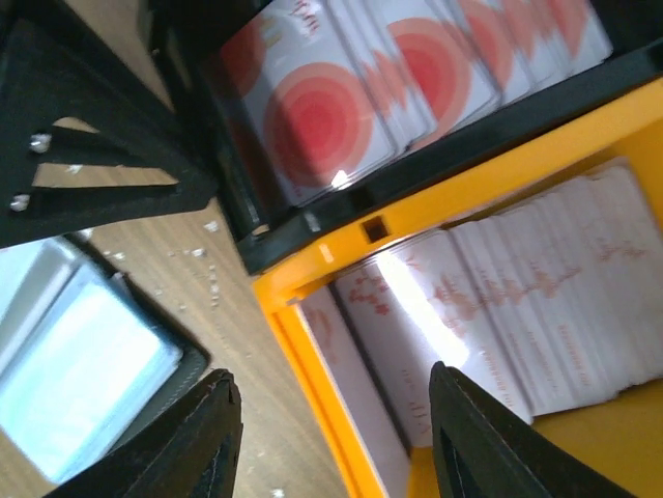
1. How far apart are the surface at (77, 394) and the surface at (247, 48) in real space, point to point, in meters? Answer in a sentence.
I get 0.188 m.
2. checking depth order, the surface at (514, 377) or the surface at (448, 394) nearer the camera? Answer in a sentence.
The closer one is the surface at (448, 394).
3. Depth reading at the surface at (575, 209), in meters? Tell me briefly.
Around 0.161 m.
4. What's the camera's distance to the surface at (271, 350), in meters? Tell me briefly.
Around 0.200 m.
